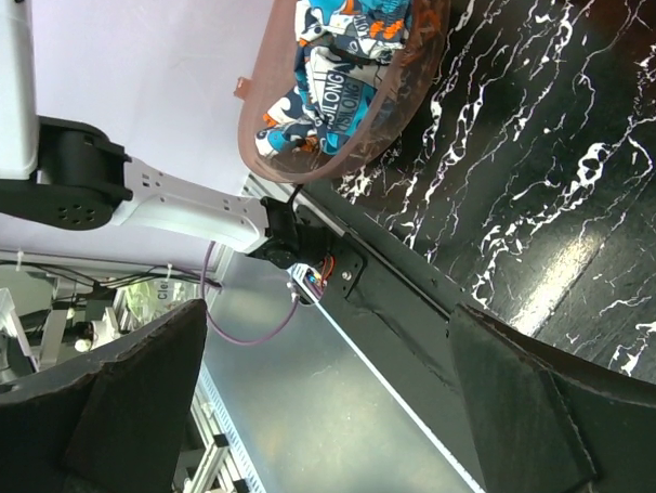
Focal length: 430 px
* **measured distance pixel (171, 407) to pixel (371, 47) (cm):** 45.5
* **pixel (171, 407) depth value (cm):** 11.5
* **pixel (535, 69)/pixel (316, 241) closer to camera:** pixel (535, 69)
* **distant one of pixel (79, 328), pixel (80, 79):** pixel (79, 328)
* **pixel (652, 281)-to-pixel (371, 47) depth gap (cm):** 10.5
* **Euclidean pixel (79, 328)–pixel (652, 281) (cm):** 158.1
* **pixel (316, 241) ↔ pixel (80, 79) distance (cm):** 44.7
